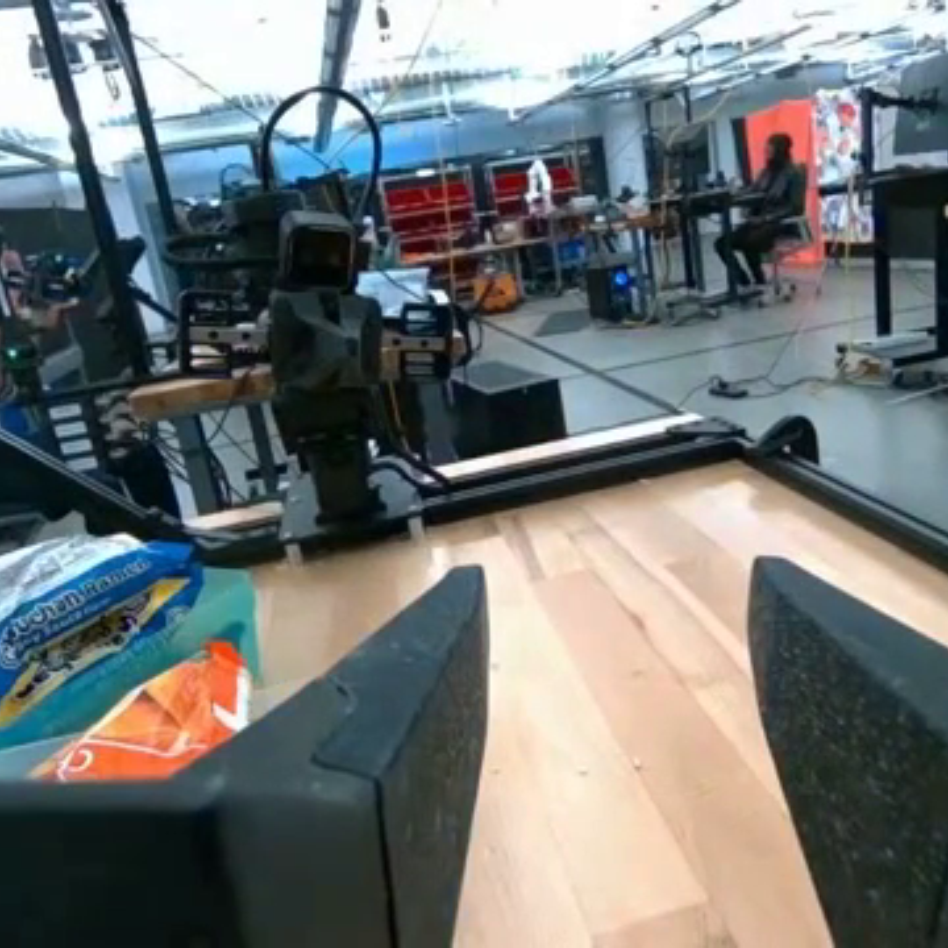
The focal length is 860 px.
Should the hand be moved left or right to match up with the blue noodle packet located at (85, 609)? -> left
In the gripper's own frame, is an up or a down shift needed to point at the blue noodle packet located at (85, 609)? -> down
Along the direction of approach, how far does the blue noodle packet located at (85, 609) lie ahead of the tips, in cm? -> around 30.5 centimeters
